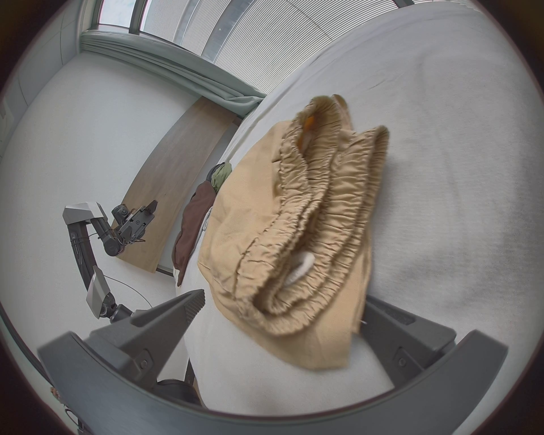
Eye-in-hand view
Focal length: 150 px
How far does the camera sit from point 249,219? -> Approximately 0.122 meters.
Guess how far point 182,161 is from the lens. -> Approximately 0.933 meters.
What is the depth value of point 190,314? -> Approximately 0.071 meters.
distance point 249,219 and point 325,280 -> Approximately 0.076 meters.
